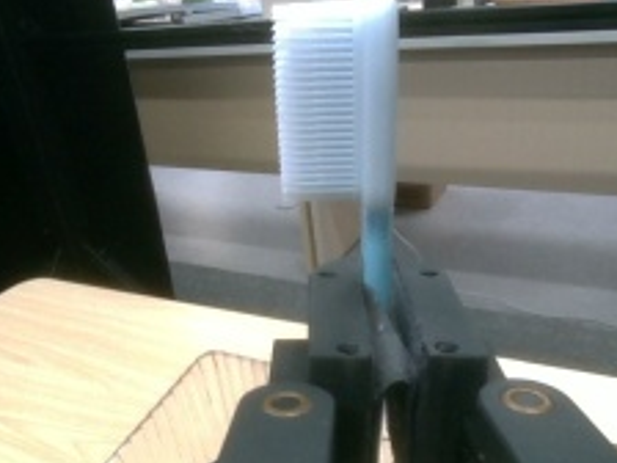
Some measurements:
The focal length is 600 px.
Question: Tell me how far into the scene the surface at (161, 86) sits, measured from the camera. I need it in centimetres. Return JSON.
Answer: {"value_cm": 184.7}

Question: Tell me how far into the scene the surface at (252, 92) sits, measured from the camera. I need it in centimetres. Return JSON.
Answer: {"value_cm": 170.1}

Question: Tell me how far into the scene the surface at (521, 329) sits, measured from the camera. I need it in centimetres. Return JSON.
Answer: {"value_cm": 149.8}

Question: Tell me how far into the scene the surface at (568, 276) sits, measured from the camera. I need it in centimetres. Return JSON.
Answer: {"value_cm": 171.0}

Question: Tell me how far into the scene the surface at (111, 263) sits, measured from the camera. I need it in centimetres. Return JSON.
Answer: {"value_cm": 151.8}

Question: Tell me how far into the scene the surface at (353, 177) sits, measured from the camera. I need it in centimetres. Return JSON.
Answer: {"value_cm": 9.7}

